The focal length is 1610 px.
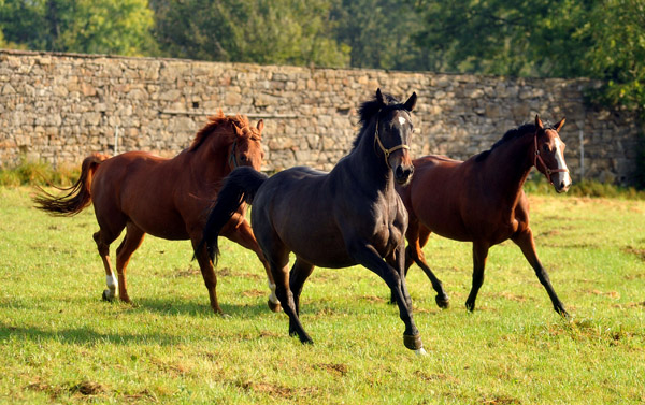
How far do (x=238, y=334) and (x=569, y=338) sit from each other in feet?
10.4

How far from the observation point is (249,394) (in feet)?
37.9

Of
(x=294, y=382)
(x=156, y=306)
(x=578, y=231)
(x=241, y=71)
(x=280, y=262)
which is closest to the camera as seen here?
(x=294, y=382)

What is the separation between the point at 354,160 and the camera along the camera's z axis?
47.4 feet

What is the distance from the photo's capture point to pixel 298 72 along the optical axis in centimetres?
4744

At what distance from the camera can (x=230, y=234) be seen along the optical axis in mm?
18734

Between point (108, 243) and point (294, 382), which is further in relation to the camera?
point (108, 243)

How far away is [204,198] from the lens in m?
18.5

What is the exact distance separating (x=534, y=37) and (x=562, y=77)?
391cm

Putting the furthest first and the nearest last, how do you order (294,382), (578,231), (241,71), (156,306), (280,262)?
(241,71)
(578,231)
(156,306)
(280,262)
(294,382)

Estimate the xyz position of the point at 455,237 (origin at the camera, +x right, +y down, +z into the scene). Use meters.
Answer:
(1.64, 0.44, 19.92)

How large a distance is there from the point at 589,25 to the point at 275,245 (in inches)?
1466

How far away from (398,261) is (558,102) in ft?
124

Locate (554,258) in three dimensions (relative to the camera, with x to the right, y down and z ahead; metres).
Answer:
(4.06, 0.98, 28.23)

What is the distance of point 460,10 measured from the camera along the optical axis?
64375mm

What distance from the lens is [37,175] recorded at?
132 feet

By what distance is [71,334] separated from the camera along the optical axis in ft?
50.3

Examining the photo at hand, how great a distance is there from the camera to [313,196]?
15.1 metres

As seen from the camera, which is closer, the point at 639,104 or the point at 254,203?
the point at 254,203

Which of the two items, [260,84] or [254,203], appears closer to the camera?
[254,203]

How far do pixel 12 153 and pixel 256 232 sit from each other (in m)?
27.3

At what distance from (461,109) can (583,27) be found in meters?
5.68

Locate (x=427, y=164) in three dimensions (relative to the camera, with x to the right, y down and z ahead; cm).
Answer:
(140, -50, 2161)
